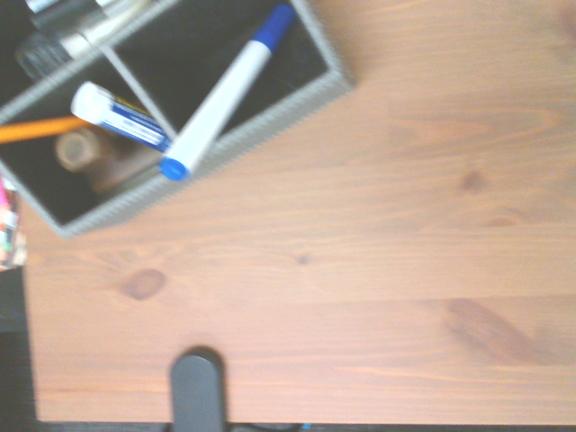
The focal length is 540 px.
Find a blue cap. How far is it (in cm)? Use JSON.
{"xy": [271, 33], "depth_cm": 29.6}
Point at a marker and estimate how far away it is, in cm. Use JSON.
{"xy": [211, 117], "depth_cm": 26.4}
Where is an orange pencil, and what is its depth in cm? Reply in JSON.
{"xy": [55, 126], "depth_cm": 28.0}
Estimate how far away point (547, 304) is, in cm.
33.4
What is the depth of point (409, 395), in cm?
36.0
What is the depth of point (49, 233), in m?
0.390
